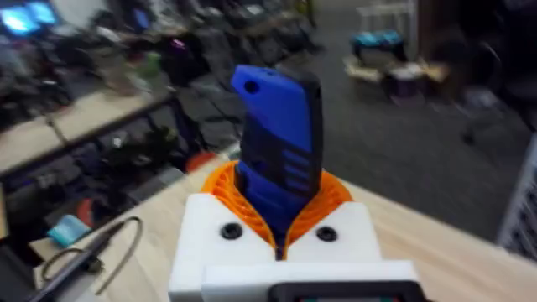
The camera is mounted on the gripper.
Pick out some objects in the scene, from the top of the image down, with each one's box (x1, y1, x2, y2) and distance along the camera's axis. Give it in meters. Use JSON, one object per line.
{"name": "office chair", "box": [461, 3, 537, 144], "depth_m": 2.081}
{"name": "computer monitor", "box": [133, 8, 151, 30], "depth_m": 4.947}
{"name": "wooden desk", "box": [237, 11, 302, 37], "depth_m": 3.968}
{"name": "wooden desk", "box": [117, 26, 190, 43], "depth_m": 4.594}
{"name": "wooden desk", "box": [0, 91, 152, 175], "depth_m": 1.908}
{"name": "black cable", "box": [42, 111, 70, 148], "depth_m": 1.886}
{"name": "wooden desk", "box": [101, 158, 537, 302], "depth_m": 0.609}

